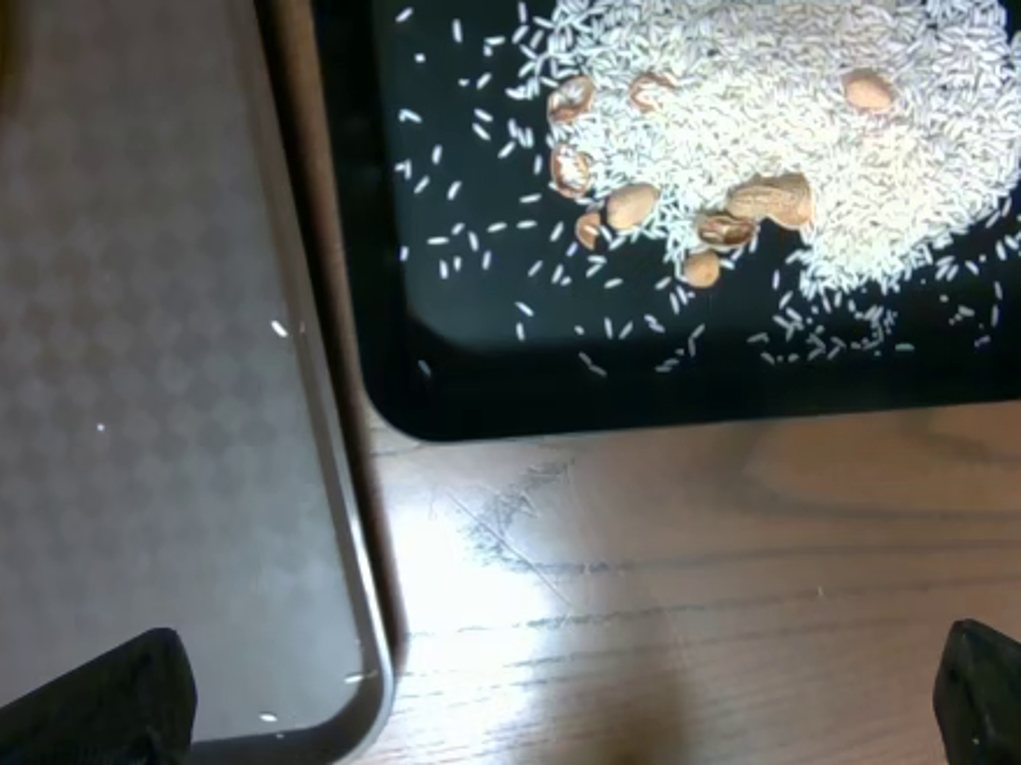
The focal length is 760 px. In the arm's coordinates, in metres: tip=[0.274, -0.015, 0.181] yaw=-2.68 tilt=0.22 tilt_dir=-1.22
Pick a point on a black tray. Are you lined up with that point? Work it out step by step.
Black tray: at (466, 382)
Going straight down, the gripper lands at: (539, 413)
Gap right in the picture ≈ -0.026 m
Gap up in the picture ≈ 0.008 m
Picture right, in the arm's axes = (cos(yaw), sin(yaw)) = (cos(-2.68), sin(-2.68)) = (-0.895, -0.445)
Picture up, in the arm's axes = (-sin(yaw), cos(yaw)) = (0.445, -0.895)
Move = gap right * picture right + gap up * picture up = -0.026 * (-0.895, -0.445) + 0.008 * (0.445, -0.895) = (0.027, 0.004) m
New position = tip + move = (0.274, -0.015) + (0.027, 0.004) = (0.301, -0.011) m
Distance to move = sqrt(0.027^2 + 0.004^2) = 0.027 m
Lined up (within 0.02 m)? 0.027 >= 0.02, so no
